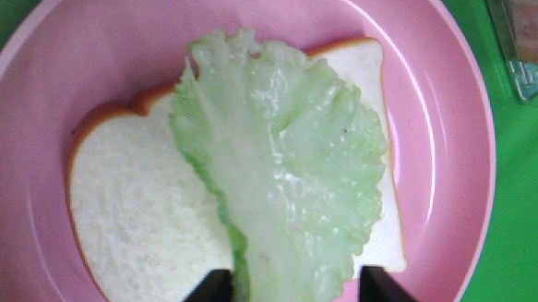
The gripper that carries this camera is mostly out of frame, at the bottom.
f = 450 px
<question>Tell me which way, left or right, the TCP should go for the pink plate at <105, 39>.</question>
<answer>left</answer>
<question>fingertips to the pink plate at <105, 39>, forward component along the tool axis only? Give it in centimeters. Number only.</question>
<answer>6.5</answer>
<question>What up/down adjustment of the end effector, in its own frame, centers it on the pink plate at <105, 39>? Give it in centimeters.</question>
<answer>up: 6.2</answer>
